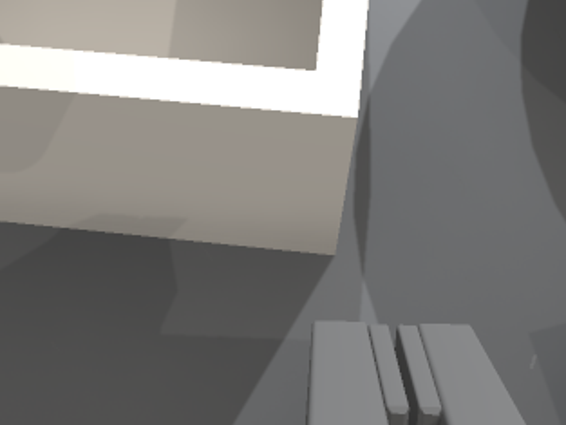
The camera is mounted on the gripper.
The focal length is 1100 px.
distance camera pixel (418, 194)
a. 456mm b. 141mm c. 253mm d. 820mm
c
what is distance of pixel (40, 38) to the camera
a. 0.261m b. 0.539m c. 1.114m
a
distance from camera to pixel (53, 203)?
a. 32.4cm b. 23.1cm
b
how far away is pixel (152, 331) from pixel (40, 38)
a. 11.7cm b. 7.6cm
b
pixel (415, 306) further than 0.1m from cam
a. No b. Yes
b
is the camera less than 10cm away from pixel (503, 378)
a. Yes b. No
b
